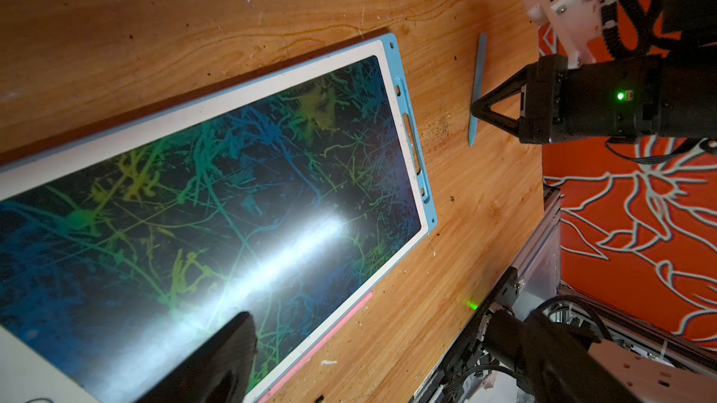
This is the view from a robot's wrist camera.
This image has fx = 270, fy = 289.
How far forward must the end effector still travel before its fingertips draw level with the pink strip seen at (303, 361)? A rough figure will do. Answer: approximately 7 centimetres
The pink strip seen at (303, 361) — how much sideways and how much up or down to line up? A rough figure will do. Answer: 7 centimetres left, then 14 centimetres down
